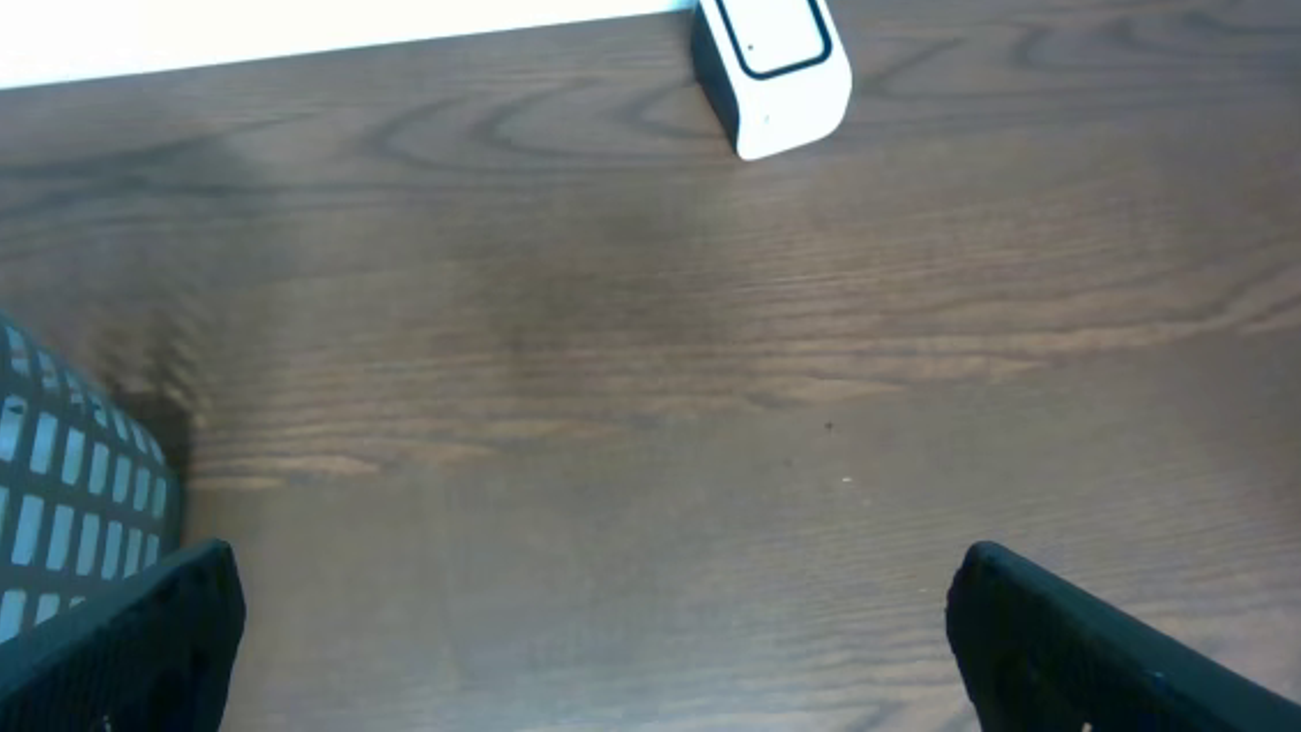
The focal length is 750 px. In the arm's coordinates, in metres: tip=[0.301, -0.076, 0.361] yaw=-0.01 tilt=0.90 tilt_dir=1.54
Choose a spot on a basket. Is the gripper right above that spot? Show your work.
Basket: at (14, 493)
Spot straight below the gripper: (571, 651)
Error right in the picture ≈ -0.219 m
Error up in the picture ≈ 0.050 m
Picture right, in the arm's axes = (cos(yaw), sin(yaw)) = (cos(-0.01), sin(-0.01)) = (1.000, -0.010)
Picture up, in the arm's axes = (-sin(yaw), cos(yaw)) = (0.010, 1.000)
Move = error right × picture right + error up × picture up = -0.219 × (1.000, -0.010) + 0.050 × (0.010, 1.000) = (-0.218, 0.052) m
Target = tip + move = (0.301, -0.076) + (-0.218, 0.052) = (0.083, -0.024) m
Distance to move = √((-0.218)² + 0.052²) = 0.224 m
Lined up (within 0.02 m)? 0.224 ≥ 0.02, so no
